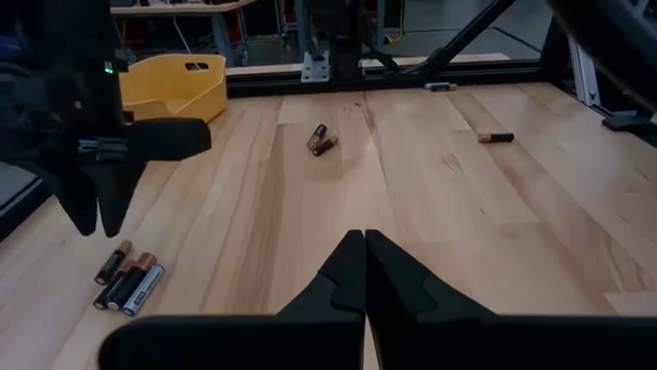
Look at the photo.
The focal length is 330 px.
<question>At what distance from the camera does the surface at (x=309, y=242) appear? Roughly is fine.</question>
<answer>30 centimeters.</answer>
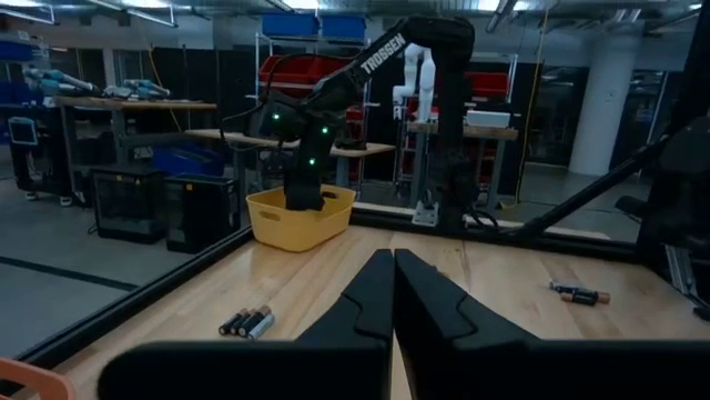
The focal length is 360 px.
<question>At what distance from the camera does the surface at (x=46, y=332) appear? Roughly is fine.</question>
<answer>158 centimeters.</answer>
